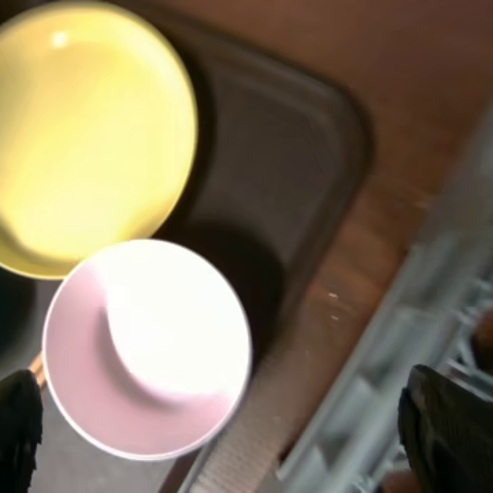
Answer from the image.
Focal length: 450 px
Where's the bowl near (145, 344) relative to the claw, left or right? Left, judging by the image.
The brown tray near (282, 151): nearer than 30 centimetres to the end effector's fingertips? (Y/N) Y.
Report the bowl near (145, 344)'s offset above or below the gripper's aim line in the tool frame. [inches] You'd move 4.3 inches down.
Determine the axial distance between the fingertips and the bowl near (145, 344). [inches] 6.5 inches in the pointing direction.
